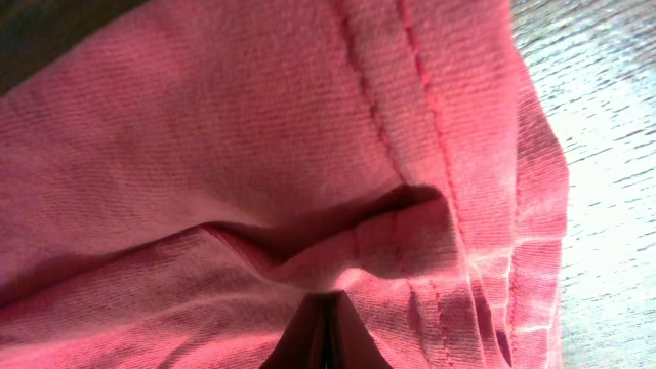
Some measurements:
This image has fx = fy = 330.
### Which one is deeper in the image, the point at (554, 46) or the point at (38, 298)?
The point at (38, 298) is further away.

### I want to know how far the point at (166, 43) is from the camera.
About 6.0 cm.

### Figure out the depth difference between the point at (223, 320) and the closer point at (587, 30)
Estimated 4.4 cm.

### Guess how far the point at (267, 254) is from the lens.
About 8.8 cm from the camera.

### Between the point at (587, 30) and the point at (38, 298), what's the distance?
Close to 15.6 cm.

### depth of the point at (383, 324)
It's 9.8 cm away.

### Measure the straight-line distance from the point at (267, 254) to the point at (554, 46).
approx 7.9 cm

